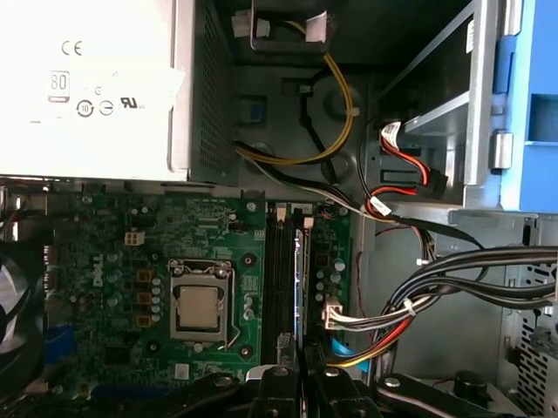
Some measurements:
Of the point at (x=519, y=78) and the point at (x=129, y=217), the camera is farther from the point at (x=129, y=217).
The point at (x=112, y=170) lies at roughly 13 cm from the camera.
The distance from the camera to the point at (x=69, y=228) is 27 cm.
